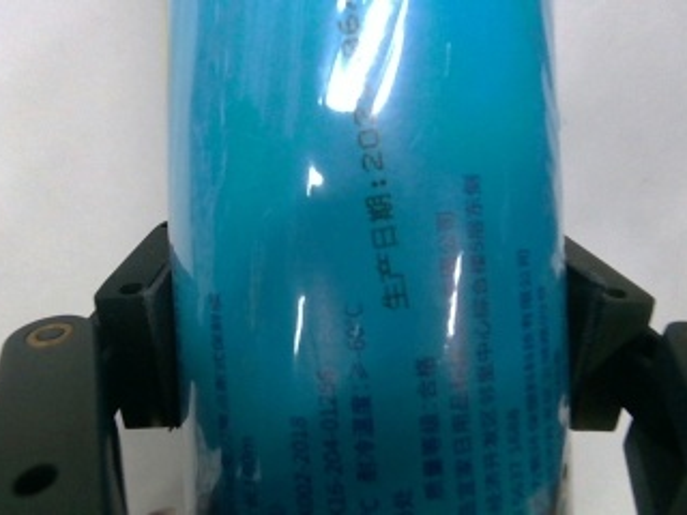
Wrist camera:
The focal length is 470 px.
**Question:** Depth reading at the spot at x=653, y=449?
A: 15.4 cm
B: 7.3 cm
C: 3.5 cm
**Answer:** B

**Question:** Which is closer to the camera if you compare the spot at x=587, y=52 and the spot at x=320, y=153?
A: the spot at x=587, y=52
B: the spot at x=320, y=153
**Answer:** B

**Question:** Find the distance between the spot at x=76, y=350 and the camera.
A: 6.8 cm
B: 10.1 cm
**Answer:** A

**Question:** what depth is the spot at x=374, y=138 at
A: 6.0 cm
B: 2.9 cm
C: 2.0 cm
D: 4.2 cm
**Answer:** A

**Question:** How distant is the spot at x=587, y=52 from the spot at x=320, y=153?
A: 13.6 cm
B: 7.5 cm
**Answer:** A

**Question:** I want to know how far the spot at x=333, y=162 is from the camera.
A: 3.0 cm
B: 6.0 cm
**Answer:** B

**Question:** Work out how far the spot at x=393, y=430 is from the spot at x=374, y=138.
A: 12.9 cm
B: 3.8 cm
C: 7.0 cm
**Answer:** B

